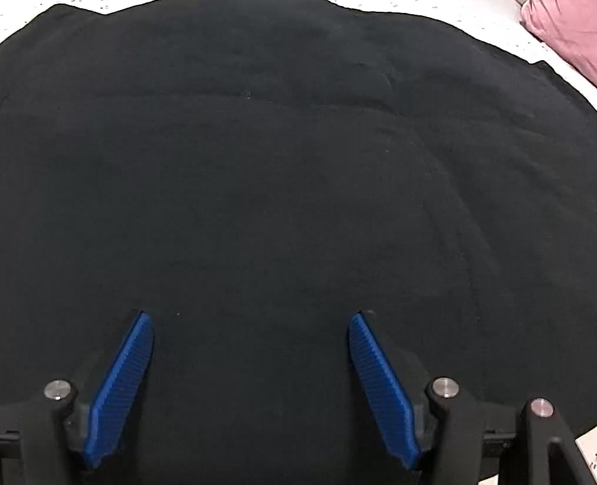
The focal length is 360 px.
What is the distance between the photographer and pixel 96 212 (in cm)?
14.3

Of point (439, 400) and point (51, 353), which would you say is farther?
point (51, 353)

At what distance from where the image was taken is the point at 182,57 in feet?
0.677

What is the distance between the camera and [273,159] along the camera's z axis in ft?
0.566

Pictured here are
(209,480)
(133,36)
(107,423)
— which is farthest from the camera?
(133,36)

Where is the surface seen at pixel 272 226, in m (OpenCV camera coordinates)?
(-0.011, -0.007, 0.152)

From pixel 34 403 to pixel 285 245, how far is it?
0.109m

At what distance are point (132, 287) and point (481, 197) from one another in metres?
0.181

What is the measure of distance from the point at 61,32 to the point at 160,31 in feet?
0.331

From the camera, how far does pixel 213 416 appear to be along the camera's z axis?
10.8 cm

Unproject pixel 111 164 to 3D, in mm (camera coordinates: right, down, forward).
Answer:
(-90, -38, 157)

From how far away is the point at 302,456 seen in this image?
0.105 metres

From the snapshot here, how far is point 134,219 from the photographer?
145 millimetres

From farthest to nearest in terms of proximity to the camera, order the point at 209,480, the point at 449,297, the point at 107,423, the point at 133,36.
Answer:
1. the point at 133,36
2. the point at 449,297
3. the point at 209,480
4. the point at 107,423

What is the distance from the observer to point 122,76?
0.191 m

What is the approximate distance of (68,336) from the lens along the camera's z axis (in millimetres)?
113

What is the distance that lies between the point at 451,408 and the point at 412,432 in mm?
11

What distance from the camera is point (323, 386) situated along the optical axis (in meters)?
0.120

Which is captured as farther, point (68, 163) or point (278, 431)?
point (68, 163)

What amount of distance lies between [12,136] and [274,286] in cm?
17.8

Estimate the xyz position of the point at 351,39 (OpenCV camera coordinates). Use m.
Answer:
(0.044, -0.152, 0.244)

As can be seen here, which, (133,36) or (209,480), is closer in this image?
(209,480)

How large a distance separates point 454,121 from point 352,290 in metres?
0.150
